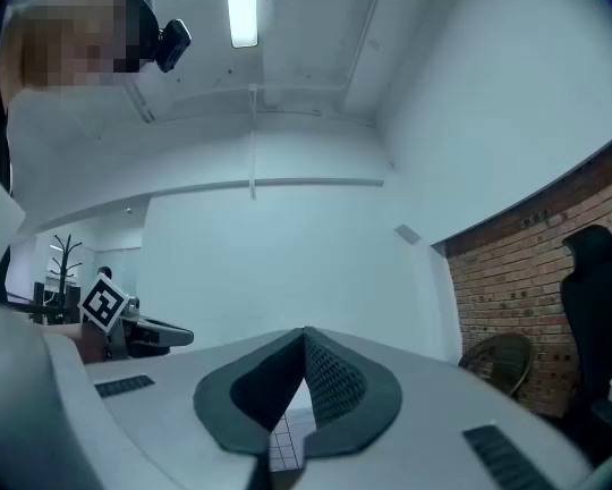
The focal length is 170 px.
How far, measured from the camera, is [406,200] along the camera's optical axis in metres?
1.431

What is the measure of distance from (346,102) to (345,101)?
0.066ft

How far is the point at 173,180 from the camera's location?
4.285 feet

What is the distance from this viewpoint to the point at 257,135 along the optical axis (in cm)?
157.0

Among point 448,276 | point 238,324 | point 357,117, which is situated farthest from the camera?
point 357,117

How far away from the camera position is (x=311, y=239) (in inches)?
53.27

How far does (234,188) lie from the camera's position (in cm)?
142.0

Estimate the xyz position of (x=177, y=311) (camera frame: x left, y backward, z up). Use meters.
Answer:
(0.971, -1.064, -0.501)

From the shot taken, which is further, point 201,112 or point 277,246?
point 201,112

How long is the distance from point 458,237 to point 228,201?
195.3 cm

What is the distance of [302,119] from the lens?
1704 millimetres

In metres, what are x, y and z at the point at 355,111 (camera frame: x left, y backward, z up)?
(-0.609, -1.758, 1.642)

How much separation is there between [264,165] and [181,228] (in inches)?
36.17

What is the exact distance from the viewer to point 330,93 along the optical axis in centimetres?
165.9

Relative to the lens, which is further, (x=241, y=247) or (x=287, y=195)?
(x=287, y=195)

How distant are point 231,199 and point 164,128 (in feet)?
4.933

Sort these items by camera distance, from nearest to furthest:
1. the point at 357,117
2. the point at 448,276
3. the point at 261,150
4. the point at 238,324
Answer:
the point at 238,324, the point at 448,276, the point at 261,150, the point at 357,117

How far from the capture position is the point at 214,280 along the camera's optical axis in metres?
1.173

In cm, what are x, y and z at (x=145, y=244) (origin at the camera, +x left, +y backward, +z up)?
(140.8, -117.4, 0.7)

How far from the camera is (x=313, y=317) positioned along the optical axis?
1177 millimetres

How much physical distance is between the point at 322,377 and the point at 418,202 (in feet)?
5.503

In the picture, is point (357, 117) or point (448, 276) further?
point (357, 117)

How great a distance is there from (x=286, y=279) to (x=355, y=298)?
1.791 feet
